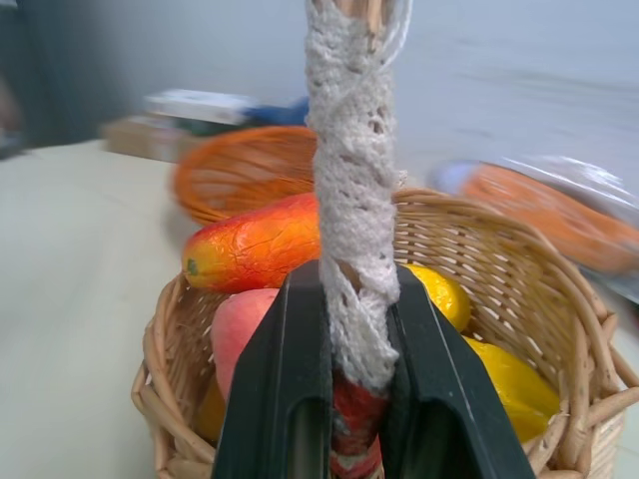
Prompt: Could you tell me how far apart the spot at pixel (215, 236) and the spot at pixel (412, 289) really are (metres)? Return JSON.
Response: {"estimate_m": 0.157}

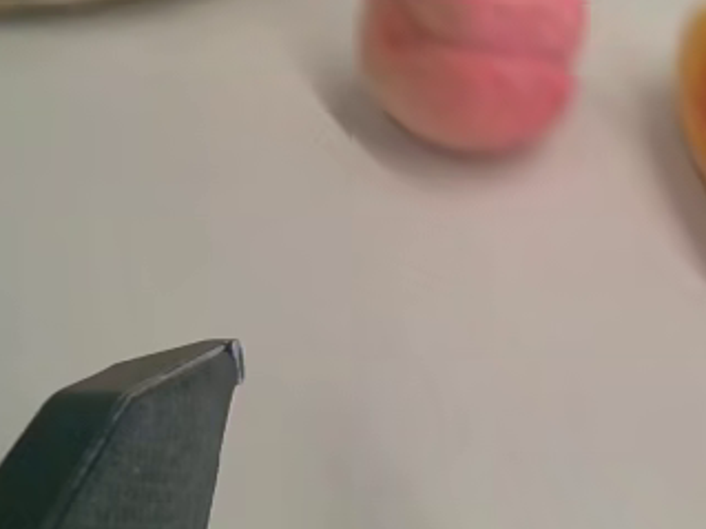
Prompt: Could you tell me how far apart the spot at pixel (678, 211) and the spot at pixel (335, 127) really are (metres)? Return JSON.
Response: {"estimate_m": 0.100}

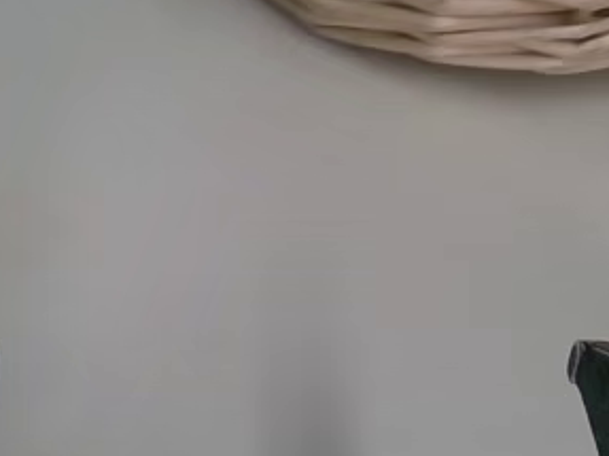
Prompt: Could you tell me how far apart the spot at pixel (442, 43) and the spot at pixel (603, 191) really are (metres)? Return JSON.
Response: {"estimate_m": 0.054}

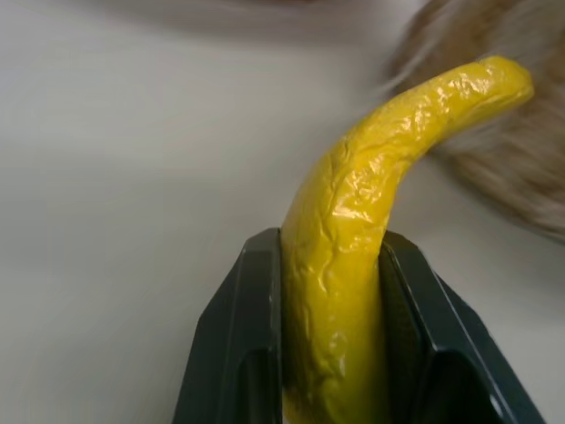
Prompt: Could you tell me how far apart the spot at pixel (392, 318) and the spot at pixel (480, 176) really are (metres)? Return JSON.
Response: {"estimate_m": 0.138}

